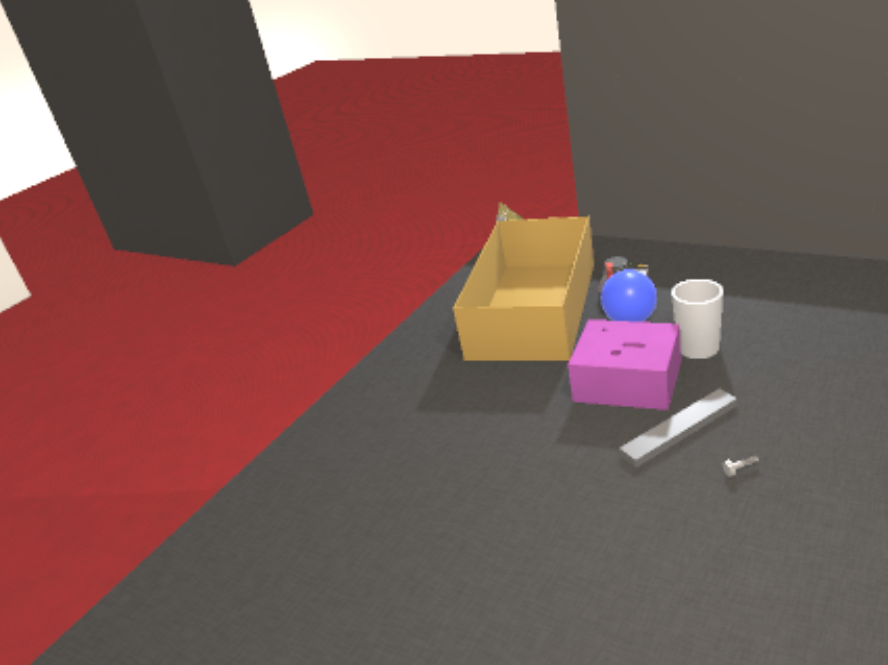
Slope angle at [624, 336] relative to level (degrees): 2°
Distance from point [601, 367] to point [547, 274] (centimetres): 31cm
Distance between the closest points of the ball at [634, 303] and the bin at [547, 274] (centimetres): 3cm
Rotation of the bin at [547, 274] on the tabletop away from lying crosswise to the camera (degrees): 74°
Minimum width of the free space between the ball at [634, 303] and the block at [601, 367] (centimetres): 4cm
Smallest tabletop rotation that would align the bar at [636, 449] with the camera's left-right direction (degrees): 30°
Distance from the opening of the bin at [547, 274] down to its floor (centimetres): 7cm
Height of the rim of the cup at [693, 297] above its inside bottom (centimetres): 7cm
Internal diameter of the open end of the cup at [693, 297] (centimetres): 5cm
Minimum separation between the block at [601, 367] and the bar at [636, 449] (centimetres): 2cm
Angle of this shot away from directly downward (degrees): 59°
